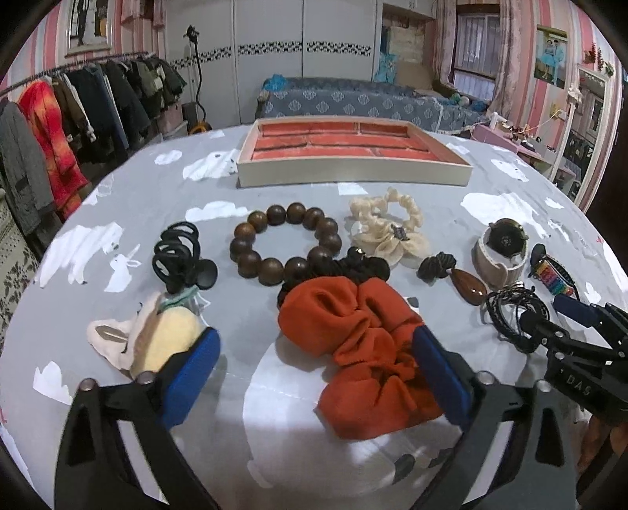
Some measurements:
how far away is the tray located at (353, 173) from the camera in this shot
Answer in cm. About 28.6 centimeters
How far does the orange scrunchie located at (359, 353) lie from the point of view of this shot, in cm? About 10.8 centimeters
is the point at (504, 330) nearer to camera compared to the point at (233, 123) Yes
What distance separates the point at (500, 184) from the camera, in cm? About 32.3 centimeters
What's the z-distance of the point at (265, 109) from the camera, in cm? About 130.7 centimeters
